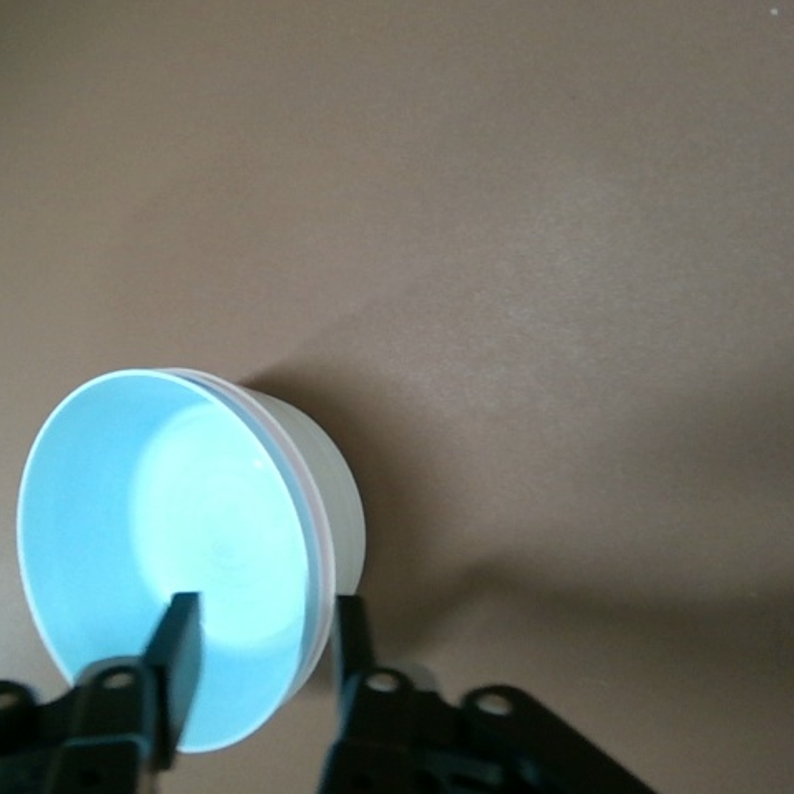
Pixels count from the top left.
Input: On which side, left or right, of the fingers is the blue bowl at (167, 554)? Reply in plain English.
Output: Relative to the gripper, the blue bowl at (167, 554) is on the left.
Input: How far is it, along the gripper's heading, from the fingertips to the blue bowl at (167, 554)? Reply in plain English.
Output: For the fingertips to be even with the blue bowl at (167, 554), the arm must advance 9.6 cm.
